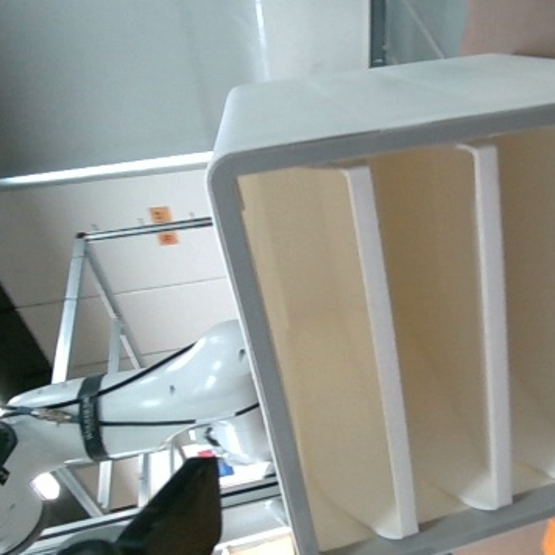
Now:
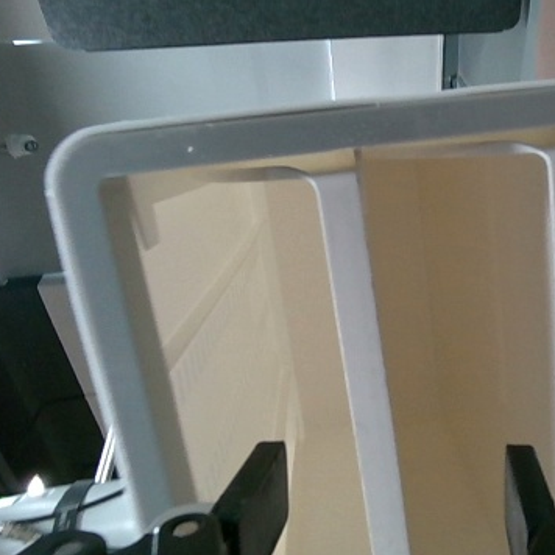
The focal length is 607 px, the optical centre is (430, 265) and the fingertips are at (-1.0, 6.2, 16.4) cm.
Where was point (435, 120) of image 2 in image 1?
[413, 137]
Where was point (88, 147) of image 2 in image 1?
[227, 161]
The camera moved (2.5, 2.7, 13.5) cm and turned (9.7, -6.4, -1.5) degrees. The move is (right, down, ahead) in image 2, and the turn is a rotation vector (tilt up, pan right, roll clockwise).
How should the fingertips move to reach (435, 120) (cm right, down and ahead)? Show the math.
Match in image 1: (413, 137)
Lens distortion: small
With the camera's turn undone = (413, 137) rotated by (-9.7, 6.4, 1.5) degrees = (483, 242)
Parallax in y = 242 − 120 = 122 px
Pixels from centre = 242 − 265 = -23 px
Depth = (focal length × move down − pixels from centre × move ahead) / parallax = (607 × 2.7 − (-23) × 13.5) / 122 = (1638.9 − (-310.5)) / 122 = 1949.4 / 122 = 16.0 cm
Right of the camera = (x − centre x) × depth / focal length = (435 − 430) × 16.0 / 607 = 0.1 cm
Down from the camera = (y − centre y) × depth / focal length = (120 − 265) × 16.0 / 607 = -3.8 cm
Offset = (right, down, depth) − fingertips = (0.1, -3.8, 16.0) − (-1.0, 6.2, 16.4) = (1.1, -10.0, -0.4) cm
Between the fingers? no
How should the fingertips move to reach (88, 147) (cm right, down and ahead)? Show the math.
Match in image 1: (227, 161)
Lens distortion: small
With the camera's turn undone = (227, 161) rotated by (-9.7, 6.4, 1.5) degrees = (304, 262)
Parallax in x = 304 − 88 = 216 px
Pixels from centre = 304 − 430 = -126 px
Depth = (focal length × move right − pixels from centre × move ahead) / parallax = (607 × 2.5 − (-126) × 13.5) / 216 = (1517.5 − (-1701)) / 216 = 3218.5 / 216 = 14.9 cm
Right of the camera = (x − centre x) × depth / focal length = (88 − 430) × 14.9 / 607 = -8.4 cm
Down from the camera = (y − centre y) × depth / focal length = (147 − 265) × 14.9 / 607 = -2.9 cm
Offset = (right, down, depth) − fingertips = (-8.4, -2.9, 14.9) − (-1.0, 6.2, 16.4) = (-7.4, -9.1, -1.5) cm
Between the fingers? no
